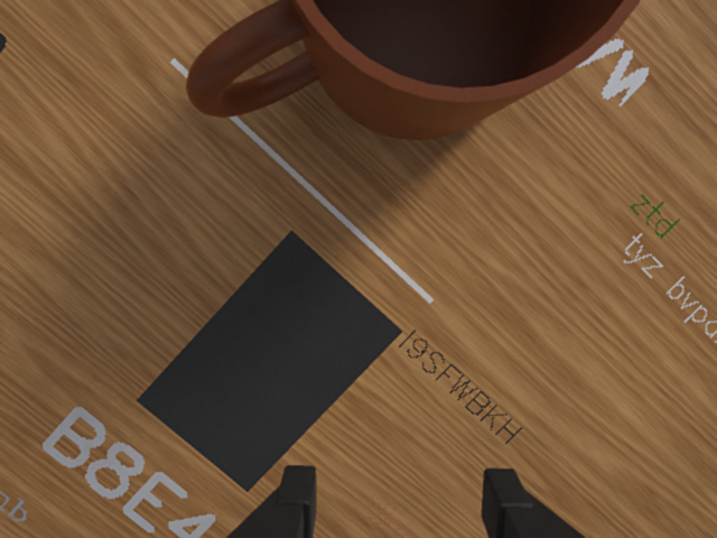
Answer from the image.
Is the gripper going to be short of the mug even after moving 3.9 cm in the direction it points?
Answer: Yes.
how far left-right is the mug relative to the hand
Answer in cm.
Answer: Right by 0.7 cm.
Does the direction the gripper faces take it within 5 cm of the spot at (x=578, y=323)?
Answer: No.
How far in the gripper's pointing direction does the spot at (x=280, y=219) lie beyond the fingertips? Answer in cm.
Answer: 8.3 cm.
Would a 5.8 cm advance of the TCP along its approach vector fall short of the spot at (x=578, y=323)?
Answer: Yes.
